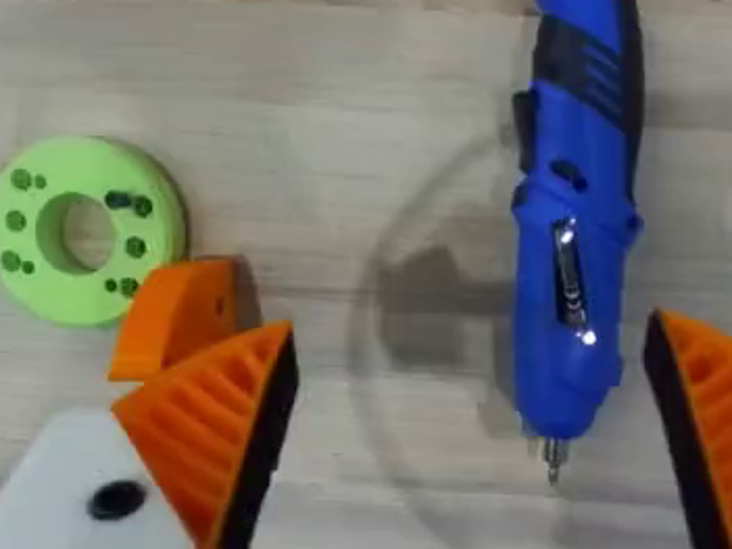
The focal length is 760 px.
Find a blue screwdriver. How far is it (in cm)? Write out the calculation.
Pixel: (580, 103)
Opposite edges: (515, 218), (641, 220)
Apparent size = √((641 - 515)² + (220 - 218)²) = 126 px
Actual size ≈ 5.4 cm
Distance = focal length · actual size / apparent size = 760 · 5.4 / 126 = 32.6 cm
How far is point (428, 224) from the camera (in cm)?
35.9
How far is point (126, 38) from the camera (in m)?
0.357
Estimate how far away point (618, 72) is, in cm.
31.2
